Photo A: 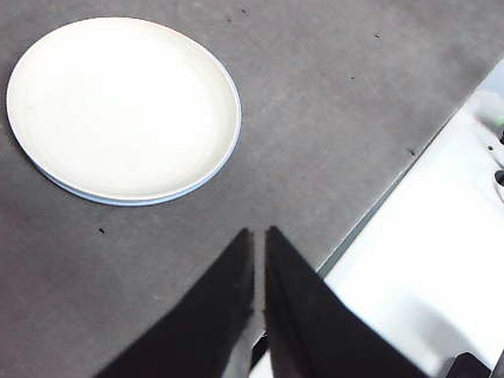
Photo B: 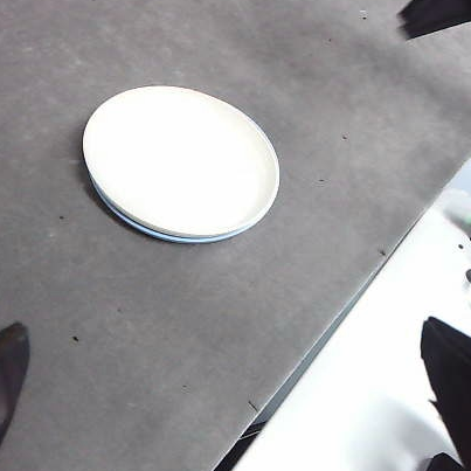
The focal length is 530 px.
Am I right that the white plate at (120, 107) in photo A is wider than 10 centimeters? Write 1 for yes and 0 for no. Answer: 1
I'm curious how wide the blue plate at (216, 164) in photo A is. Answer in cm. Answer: Approximately 21 centimeters.
